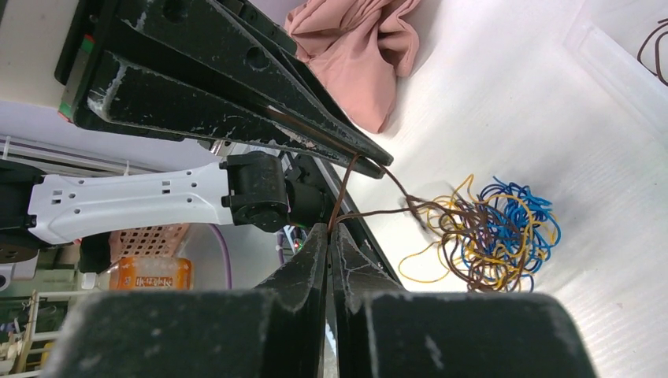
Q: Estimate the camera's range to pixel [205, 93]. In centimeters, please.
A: 12.6 cm
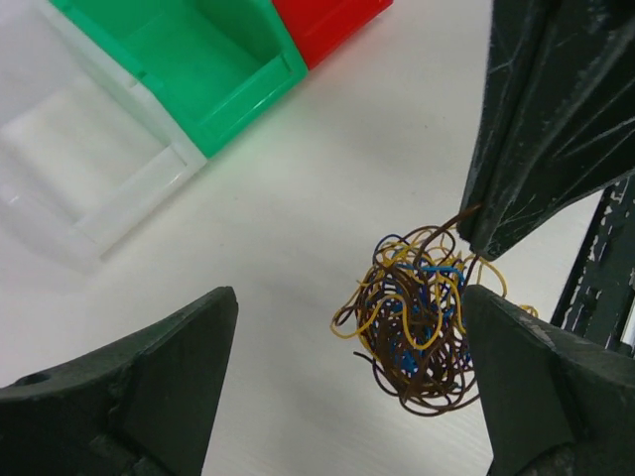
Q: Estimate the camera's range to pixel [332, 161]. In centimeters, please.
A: 38.6 cm
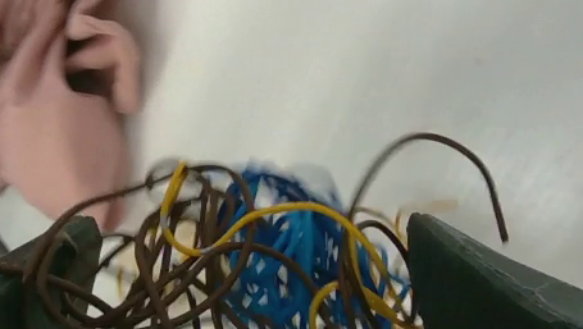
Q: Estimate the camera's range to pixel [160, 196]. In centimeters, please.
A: 33.5 cm
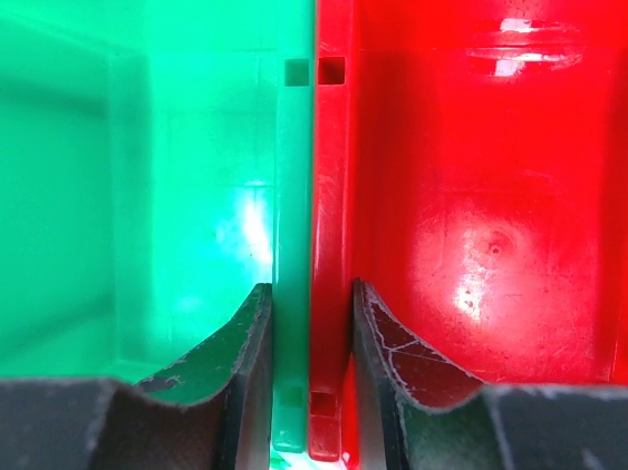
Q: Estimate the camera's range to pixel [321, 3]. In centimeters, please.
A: 12.2 cm
